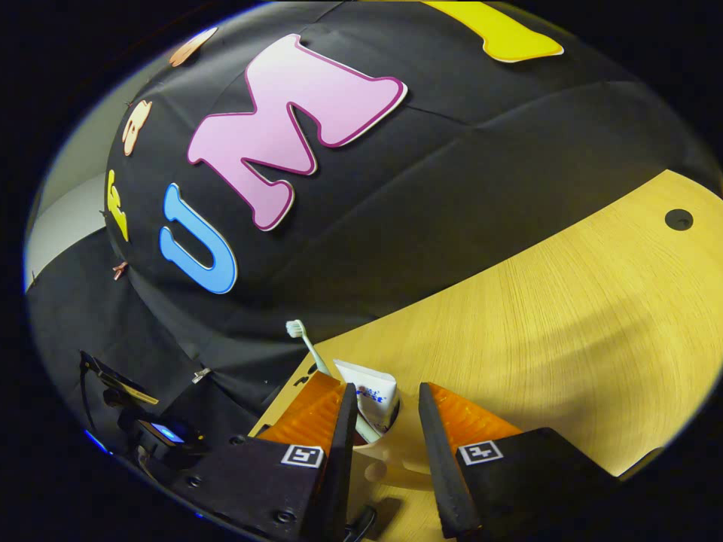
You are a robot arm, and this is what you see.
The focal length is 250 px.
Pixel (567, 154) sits 20.2 centimetres from the camera.
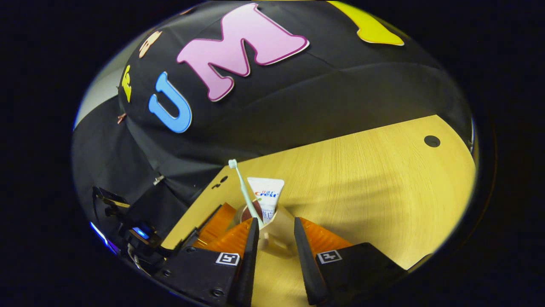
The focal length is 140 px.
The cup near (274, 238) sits 16.4 centimetres from the camera.
